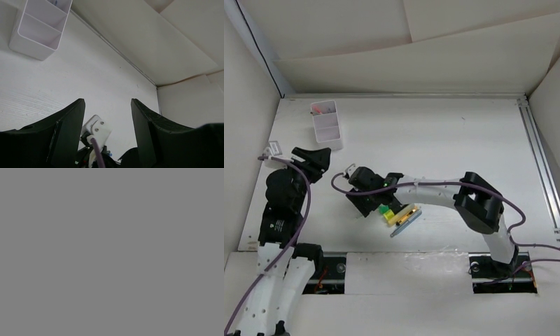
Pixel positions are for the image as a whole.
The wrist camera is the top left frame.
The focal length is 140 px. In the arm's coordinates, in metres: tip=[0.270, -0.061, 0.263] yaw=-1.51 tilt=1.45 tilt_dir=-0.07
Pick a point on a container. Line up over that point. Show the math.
Container: at (38, 29)
Where the gripper would land: (22, 131)
Error right in the picture: about -0.051 m, after correcting for the viewing angle (in raw pixels, the point is right of the landing spot)
Error up in the picture: about 0.239 m
Picture right, in the arm's axes = (cos(yaw), sin(yaw)) = (cos(-1.51), sin(-1.51)) = (0.061, -0.998)
Picture up, in the arm's axes = (-sin(yaw), cos(yaw)) = (0.998, 0.061)
Move = error right * picture right + error up * picture up = -0.051 * (0.061, -0.998) + 0.239 * (0.998, 0.061) = (0.235, 0.065) m
Goal = tip + move = (0.270, -0.061) + (0.235, 0.065) = (0.505, 0.004) m
Distance to move = sqrt(0.235^2 + 0.065^2) = 0.244 m
Already lined up (within 0.02 m)? 0.244 >= 0.02, so no
